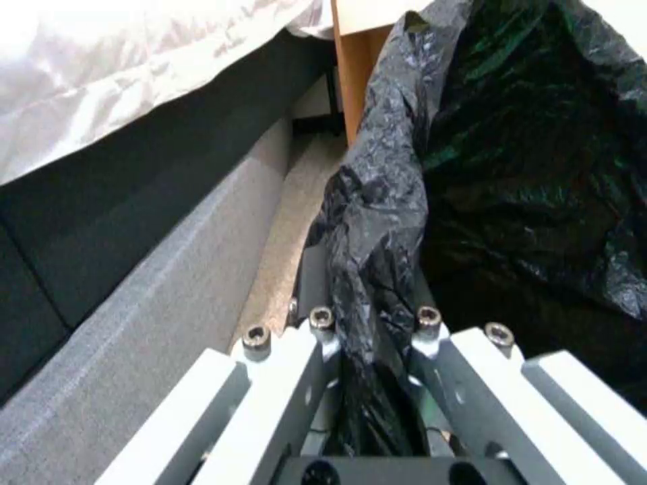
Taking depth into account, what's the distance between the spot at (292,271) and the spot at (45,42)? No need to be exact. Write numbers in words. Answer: four hundred eighty-six millimetres
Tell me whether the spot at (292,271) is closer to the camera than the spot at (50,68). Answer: no
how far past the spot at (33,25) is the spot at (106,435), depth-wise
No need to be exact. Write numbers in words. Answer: eighty-eight millimetres
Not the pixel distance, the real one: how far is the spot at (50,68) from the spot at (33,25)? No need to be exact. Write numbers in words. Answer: twenty-three millimetres
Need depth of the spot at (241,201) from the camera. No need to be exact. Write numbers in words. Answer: six hundred twenty-two millimetres
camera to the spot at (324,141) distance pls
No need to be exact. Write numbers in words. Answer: one thousand two hundred millimetres
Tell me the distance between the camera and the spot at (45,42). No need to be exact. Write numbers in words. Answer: two hundred fifty millimetres
